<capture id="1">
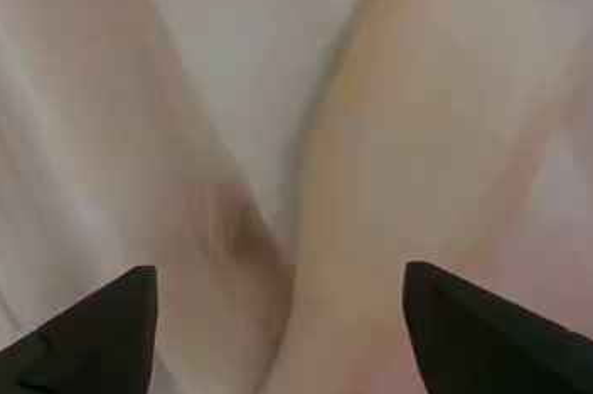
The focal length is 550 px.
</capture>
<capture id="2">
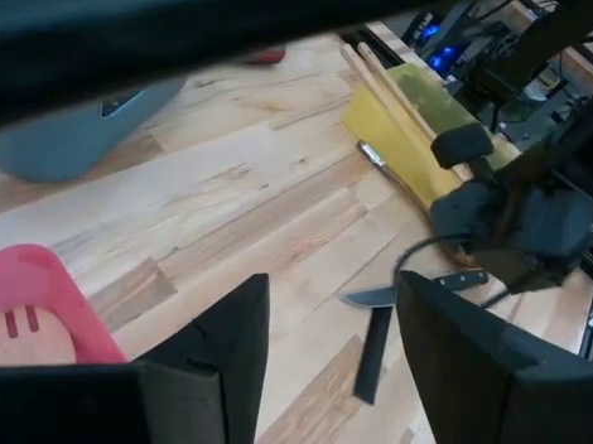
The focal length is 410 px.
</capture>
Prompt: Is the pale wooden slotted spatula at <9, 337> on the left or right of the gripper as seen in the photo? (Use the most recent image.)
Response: Left.

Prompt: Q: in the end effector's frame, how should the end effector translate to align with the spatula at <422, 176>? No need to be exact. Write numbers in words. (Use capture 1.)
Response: Right four centimetres and up one centimetre.

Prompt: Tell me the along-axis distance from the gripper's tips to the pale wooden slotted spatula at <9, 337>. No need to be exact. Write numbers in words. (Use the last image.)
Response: Thirteen centimetres.

